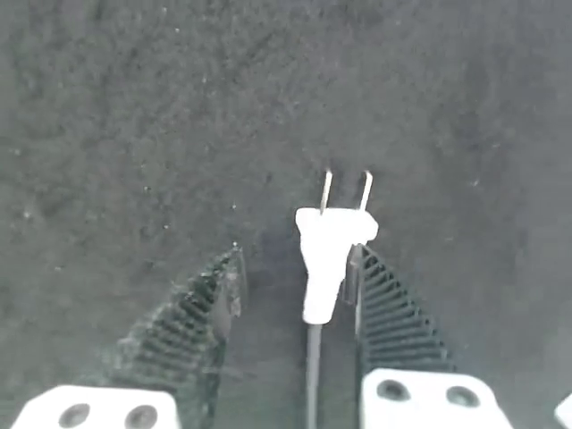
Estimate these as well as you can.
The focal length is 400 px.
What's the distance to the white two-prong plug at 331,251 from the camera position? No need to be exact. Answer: Approximately 13 cm.
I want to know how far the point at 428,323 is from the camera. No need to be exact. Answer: Approximately 10 cm.
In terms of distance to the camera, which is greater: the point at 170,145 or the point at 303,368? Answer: The point at 303,368.
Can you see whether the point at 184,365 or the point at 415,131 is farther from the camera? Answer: The point at 415,131.
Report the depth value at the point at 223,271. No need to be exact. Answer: Approximately 12 cm.
